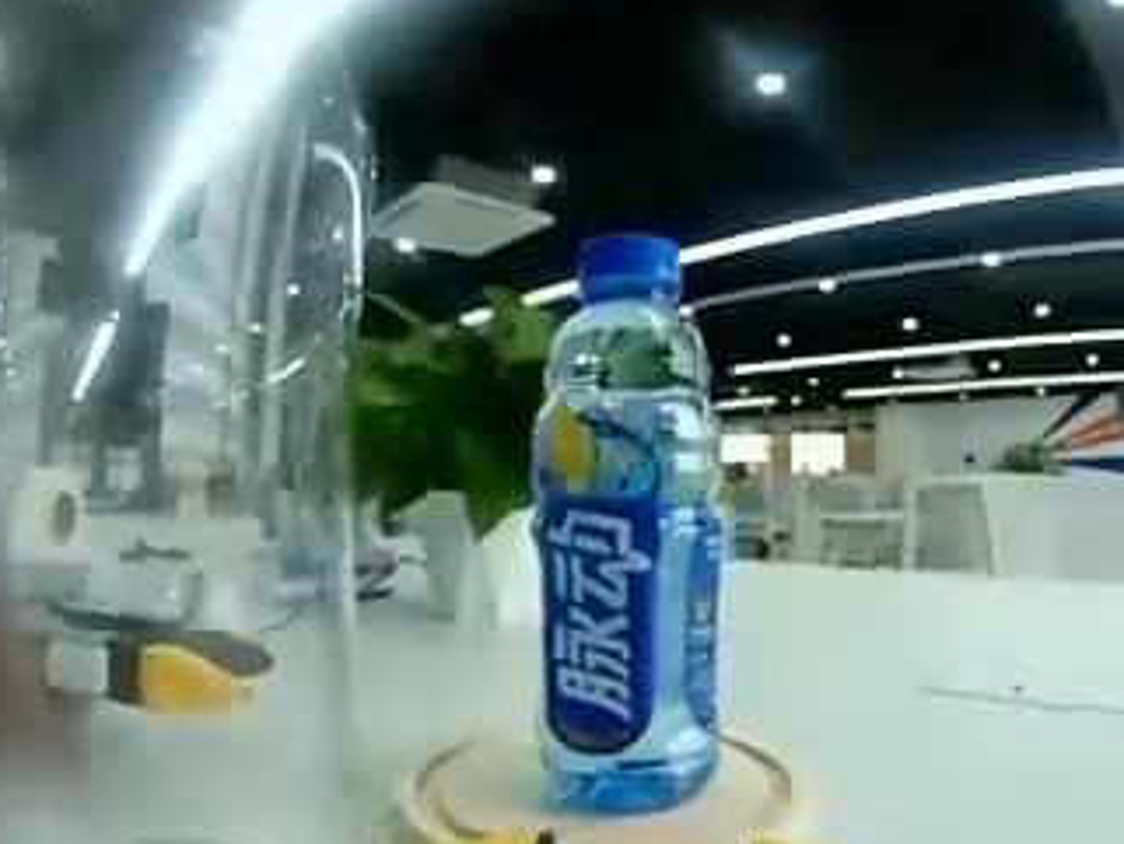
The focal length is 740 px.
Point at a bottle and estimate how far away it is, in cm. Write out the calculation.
Location: (628, 425)
Opposite edges: (539, 526), (721, 520)
Apparent size = √((721 - 539)² + (526 - 520)²) = 182 px
True size ≈ 6.3 cm
Distance = focal length · true size / apparent size = 740 · 6.3 / 182 = 25.6 cm
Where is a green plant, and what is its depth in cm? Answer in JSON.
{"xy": [449, 393], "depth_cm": 61.2}
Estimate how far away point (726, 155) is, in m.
3.512
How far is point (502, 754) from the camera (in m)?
0.305
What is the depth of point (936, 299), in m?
4.840
